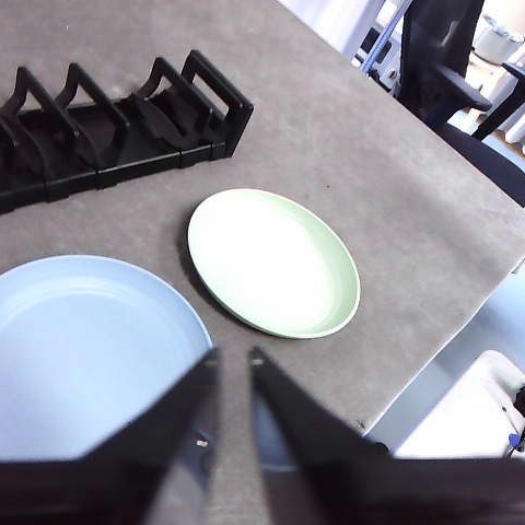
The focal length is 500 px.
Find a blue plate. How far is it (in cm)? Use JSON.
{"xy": [69, 343], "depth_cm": 40.6}
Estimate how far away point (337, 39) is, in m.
1.520
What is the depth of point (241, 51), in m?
0.856
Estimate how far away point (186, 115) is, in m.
0.629
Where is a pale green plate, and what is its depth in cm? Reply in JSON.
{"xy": [271, 261], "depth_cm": 55.3}
